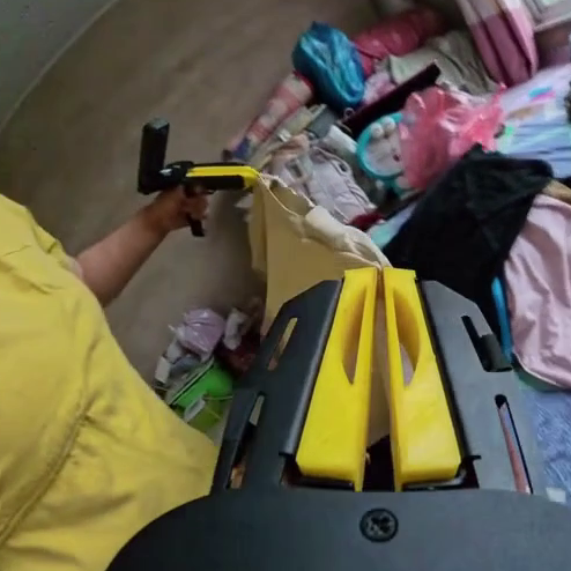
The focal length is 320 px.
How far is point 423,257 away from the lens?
0.55 metres

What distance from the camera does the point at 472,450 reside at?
55 mm

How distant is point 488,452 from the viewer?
0.05 metres

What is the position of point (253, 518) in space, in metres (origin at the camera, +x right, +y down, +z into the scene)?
(-0.008, 0.040, 0.050)

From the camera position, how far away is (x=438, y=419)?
6.3 centimetres

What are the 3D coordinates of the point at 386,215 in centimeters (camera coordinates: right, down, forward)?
(36.5, -25.9, 114.4)

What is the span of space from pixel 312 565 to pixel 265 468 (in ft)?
0.08

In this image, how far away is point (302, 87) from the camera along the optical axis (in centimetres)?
181.9

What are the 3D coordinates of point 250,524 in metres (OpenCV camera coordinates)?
(-0.009, 0.041, 0.049)

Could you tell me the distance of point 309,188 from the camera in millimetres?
1359

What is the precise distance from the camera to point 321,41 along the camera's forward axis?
64.21 inches

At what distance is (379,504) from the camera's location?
0.05 metres

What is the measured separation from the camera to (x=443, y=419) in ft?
0.21
